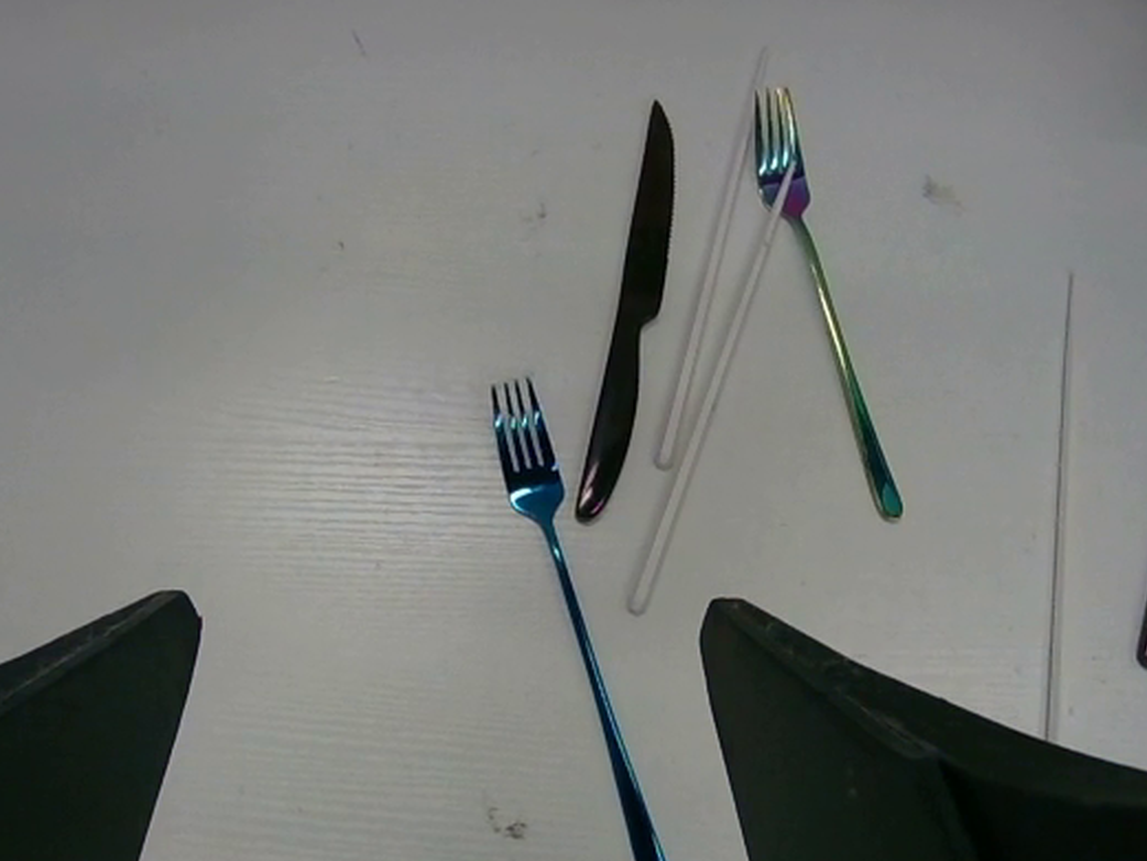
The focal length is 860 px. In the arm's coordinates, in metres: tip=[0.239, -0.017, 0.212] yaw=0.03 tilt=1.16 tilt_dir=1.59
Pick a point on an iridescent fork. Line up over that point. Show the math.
Iridescent fork: at (776, 122)
Spot straight below the gripper: (455, 700)
Gap right in the picture ≈ 0.151 m
Gap up in the picture ≈ 0.277 m
Picture right, in the arm's axes = (cos(yaw), sin(yaw)) = (cos(0.03), sin(0.03)) = (1.000, 0.030)
Picture up, in the arm's axes = (-sin(yaw), cos(yaw)) = (-0.030, 1.000)
Move = gap right × picture right + gap up × picture up = 0.151 × (1.000, 0.030) + 0.277 × (-0.030, 1.000) = (0.143, 0.282) m
New position = tip + move = (0.239, -0.017) + (0.143, 0.282) = (0.382, 0.265) m
Length of the move = √(0.143² + 0.282²) = 0.316 m
Lined up before moving (within 0.02 m)? 0.316 ≥ 0.02, so no
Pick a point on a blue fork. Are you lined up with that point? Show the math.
Blue fork: at (525, 448)
Spot straight below the gripper: (455, 700)
Gap right in the picture ≈ 0.028 m
Gap up in the picture ≈ 0.106 m
Picture right, in the arm's axes = (cos(yaw), sin(yaw)) = (cos(0.03), sin(0.03)) = (1.000, 0.030)
Picture up, in the arm's axes = (-sin(yaw), cos(yaw)) = (-0.030, 1.000)
Move = gap right × picture right + gap up × picture up = 0.028 × (1.000, 0.030) + 0.106 × (-0.030, 1.000) = (0.025, 0.107) m
New position = tip + move = (0.239, -0.017) + (0.025, 0.107) = (0.264, 0.090) m
Length of the move = √(0.025² + 0.107²) = 0.110 m
Lined up (within 0.02 m)? 0.110 ≥ 0.02, so no
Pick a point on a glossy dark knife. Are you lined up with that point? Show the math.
Glossy dark knife: at (648, 249)
Spot straight below the gripper: (455, 700)
Gap right in the picture ≈ 0.085 m
Gap up in the picture ≈ 0.204 m
Picture right, in the arm's axes = (cos(yaw), sin(yaw)) = (cos(0.03), sin(0.03)) = (1.000, 0.030)
Picture up, in the arm's axes = (-sin(yaw), cos(yaw)) = (-0.030, 1.000)
Move = gap right × picture right + gap up × picture up = 0.085 × (1.000, 0.030) + 0.204 × (-0.030, 1.000) = (0.079, 0.207) m
New position = tip + move = (0.239, -0.017) + (0.079, 0.207) = (0.318, 0.190) m
Length of the move = √(0.079² + 0.207²) = 0.222 m
Lined up (within 0.02 m)? 0.222 ≥ 0.02, so no
